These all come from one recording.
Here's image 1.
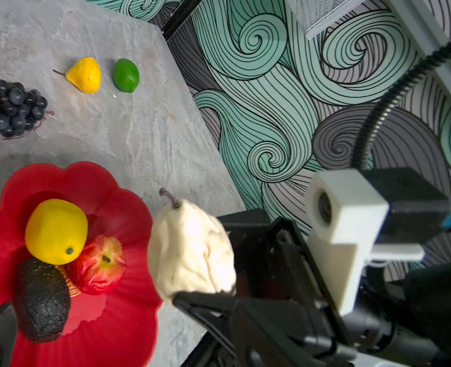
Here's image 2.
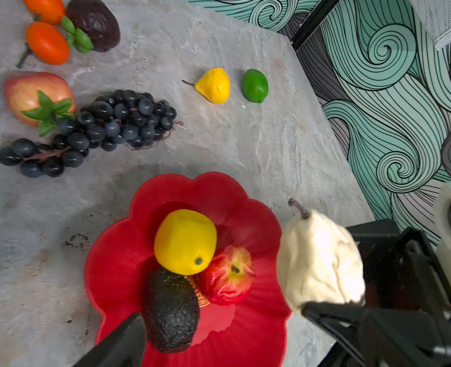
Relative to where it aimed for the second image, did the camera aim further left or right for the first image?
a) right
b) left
a) right
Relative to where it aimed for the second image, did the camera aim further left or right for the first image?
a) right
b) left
a) right
